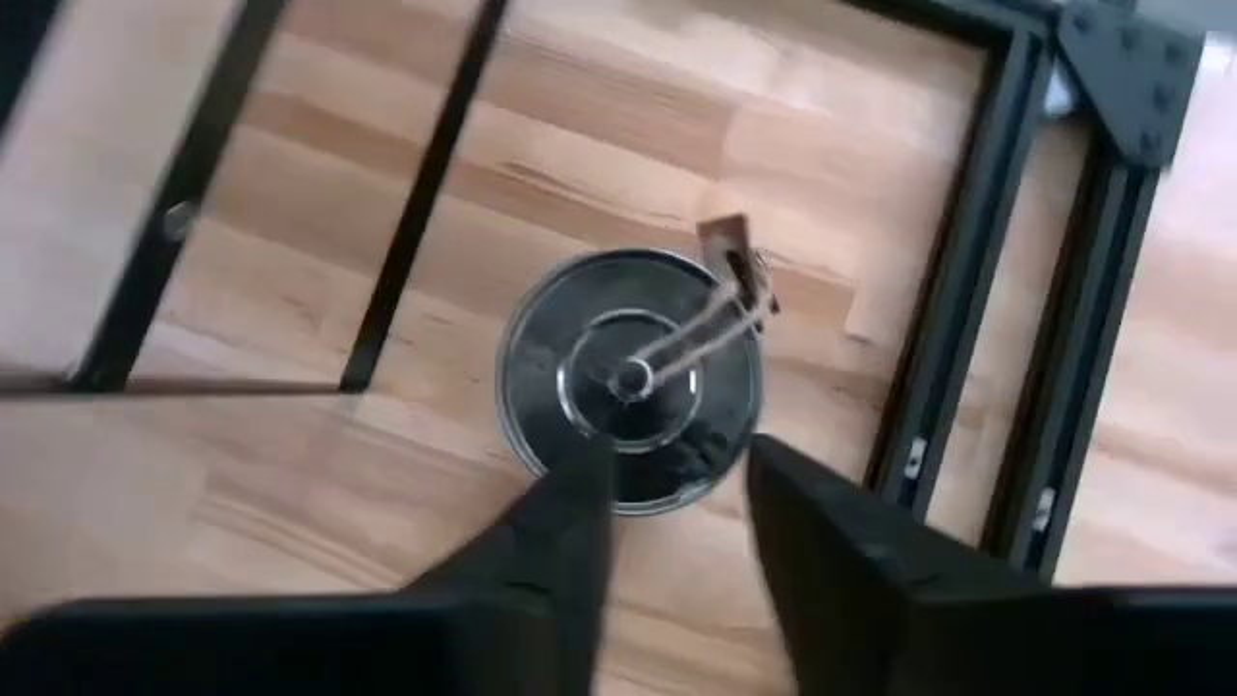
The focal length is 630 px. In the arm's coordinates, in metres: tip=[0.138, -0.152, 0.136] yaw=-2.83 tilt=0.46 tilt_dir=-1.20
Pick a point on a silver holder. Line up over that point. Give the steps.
Silver holder: pixel (629, 377)
Where the gripper would land: (678, 441)
Error right in the image ≈ -0.013 m
Error up in the image ≈ 0.018 m
Image right, in the arm's axes = (cos(yaw), sin(yaw)) = (cos(-2.83), sin(-2.83)) = (-0.952, -0.307)
Image up, in the arm's axes = (-sin(yaw), cos(yaw)) = (0.307, -0.952)
Move = error right × image right + error up × image up = -0.013 × (-0.952, -0.307) + 0.018 × (0.307, -0.952) = (0.018, -0.013) m
New position = tip + move = (0.138, -0.152) + (0.018, -0.013) = (0.156, -0.165) m
Distance to move = √(0.018² + (-0.013)²) = 0.022 m
Already lined up (within 0.02 m)? 0.022 ≥ 0.02, so no
